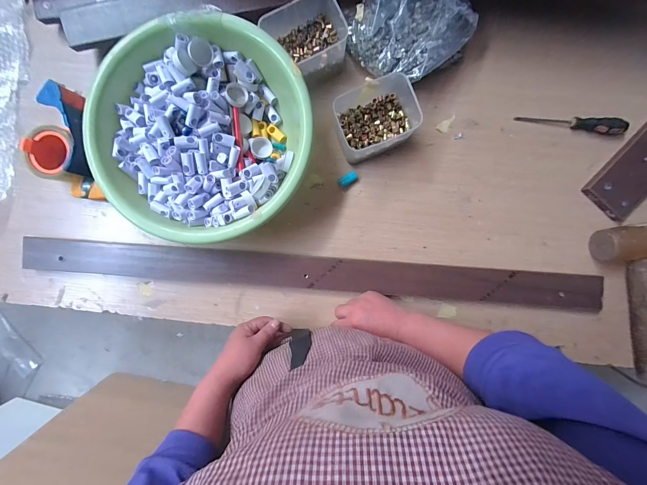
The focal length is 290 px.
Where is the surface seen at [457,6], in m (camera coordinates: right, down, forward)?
(0.202, -0.355, 0.430)

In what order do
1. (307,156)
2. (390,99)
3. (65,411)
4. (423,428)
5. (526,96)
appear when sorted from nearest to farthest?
(423,428)
(307,156)
(390,99)
(526,96)
(65,411)

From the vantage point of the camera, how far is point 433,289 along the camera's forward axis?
0.53 meters

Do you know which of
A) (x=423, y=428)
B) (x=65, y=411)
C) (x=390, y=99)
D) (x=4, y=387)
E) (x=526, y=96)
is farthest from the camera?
(x=4, y=387)

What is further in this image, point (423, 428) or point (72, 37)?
point (72, 37)

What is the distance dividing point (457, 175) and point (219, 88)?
44.5cm

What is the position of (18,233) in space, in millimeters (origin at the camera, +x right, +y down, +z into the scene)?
(-587, -17, 550)

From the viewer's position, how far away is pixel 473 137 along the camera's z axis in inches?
20.68

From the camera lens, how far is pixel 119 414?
118.9 cm

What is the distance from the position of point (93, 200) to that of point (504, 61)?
0.81 m

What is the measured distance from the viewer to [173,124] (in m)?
0.45

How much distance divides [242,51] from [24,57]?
44.6 centimetres

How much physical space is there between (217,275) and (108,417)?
111.6cm

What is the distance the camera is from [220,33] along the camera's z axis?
1.458ft

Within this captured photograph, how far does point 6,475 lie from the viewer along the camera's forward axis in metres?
0.87

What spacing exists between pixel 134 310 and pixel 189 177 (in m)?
0.29

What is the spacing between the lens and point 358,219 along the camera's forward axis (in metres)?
0.53

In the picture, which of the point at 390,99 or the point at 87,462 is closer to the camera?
the point at 390,99

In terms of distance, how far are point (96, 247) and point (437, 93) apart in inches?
27.30

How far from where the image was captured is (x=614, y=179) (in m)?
0.51

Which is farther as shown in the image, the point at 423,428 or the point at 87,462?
the point at 87,462

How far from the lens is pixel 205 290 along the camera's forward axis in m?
0.54

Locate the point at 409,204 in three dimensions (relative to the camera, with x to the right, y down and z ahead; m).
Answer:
(0.158, -0.071, 0.529)
